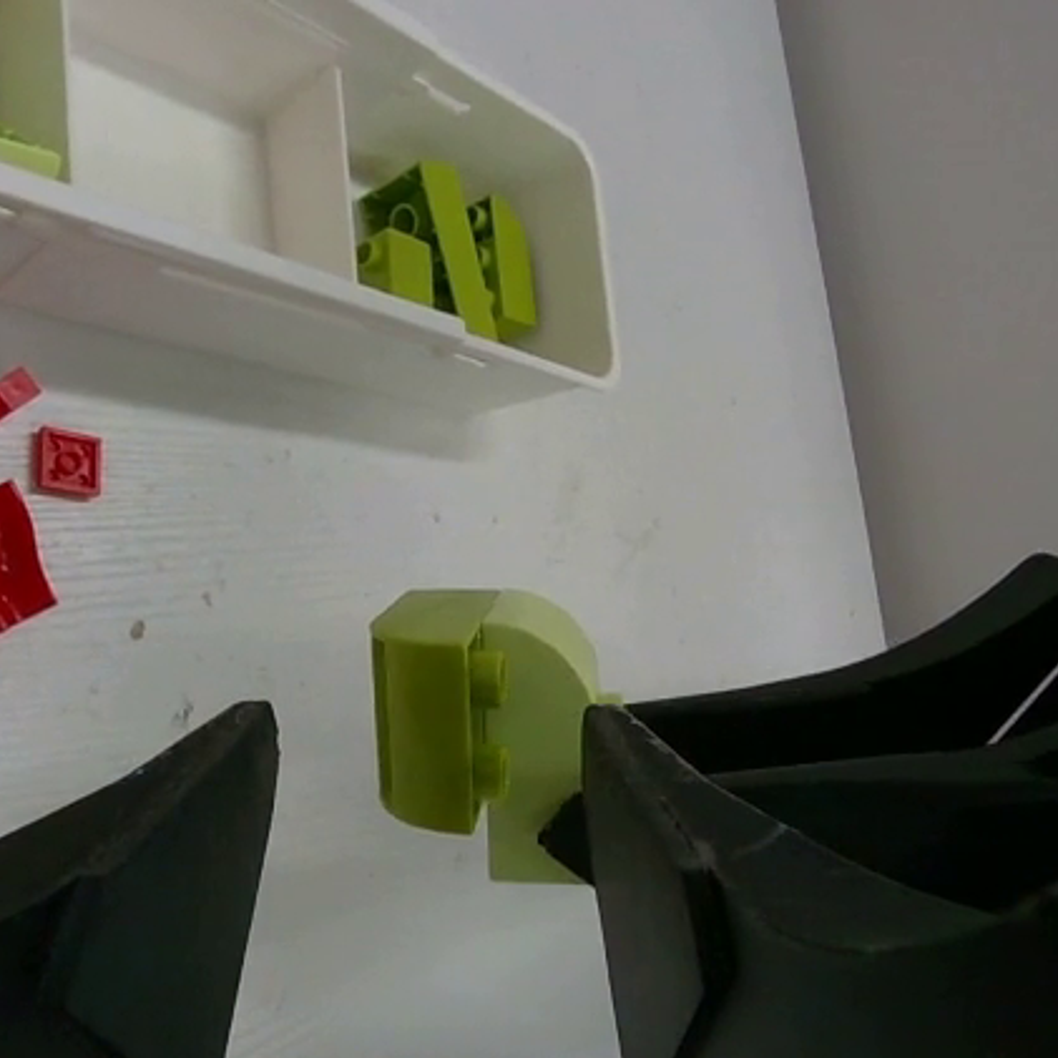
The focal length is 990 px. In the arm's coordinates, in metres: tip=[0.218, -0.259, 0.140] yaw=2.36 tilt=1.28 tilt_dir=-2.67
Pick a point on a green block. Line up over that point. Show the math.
Green block: pixel (501, 232)
Where the gripper would land: (44, 781)
Offset right in the picture: about 0.129 m
Offset up in the picture: about 0.206 m
Picture right, in the arm's axes = (cos(yaw), sin(yaw)) = (cos(2.36), sin(2.36)) = (-0.710, 0.704)
Picture up, in the arm's axes = (-sin(yaw), cos(yaw)) = (-0.704, -0.710)
Move = offset right * picture right + offset up * picture up = 0.129 * (-0.710, 0.704) + 0.206 * (-0.704, -0.710) = (-0.237, -0.055) m
New position = tip + move = (0.218, -0.259) + (-0.237, -0.055) = (-0.019, -0.314) m
Length of the move = sqrt((-0.237)^2 + (-0.055)^2) = 0.243 m
Already lined up (within 0.02 m)? 0.243 >= 0.02, so no
